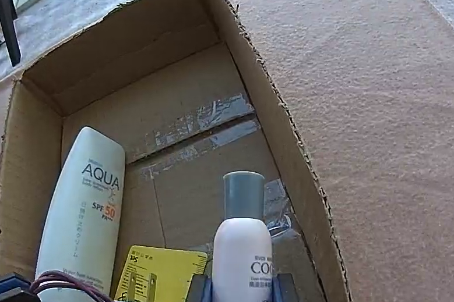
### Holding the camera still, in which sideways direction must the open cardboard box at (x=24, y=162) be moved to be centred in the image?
right

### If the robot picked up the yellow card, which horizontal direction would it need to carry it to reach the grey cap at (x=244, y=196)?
right

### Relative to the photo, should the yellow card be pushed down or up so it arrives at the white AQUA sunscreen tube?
up

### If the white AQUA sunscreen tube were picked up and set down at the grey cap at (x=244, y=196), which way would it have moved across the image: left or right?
right

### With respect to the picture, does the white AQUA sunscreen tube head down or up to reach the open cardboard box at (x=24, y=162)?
up

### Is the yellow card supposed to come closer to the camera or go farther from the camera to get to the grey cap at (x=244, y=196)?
closer

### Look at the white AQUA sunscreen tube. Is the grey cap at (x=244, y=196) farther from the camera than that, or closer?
closer

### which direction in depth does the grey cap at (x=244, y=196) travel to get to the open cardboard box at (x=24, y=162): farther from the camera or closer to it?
farther

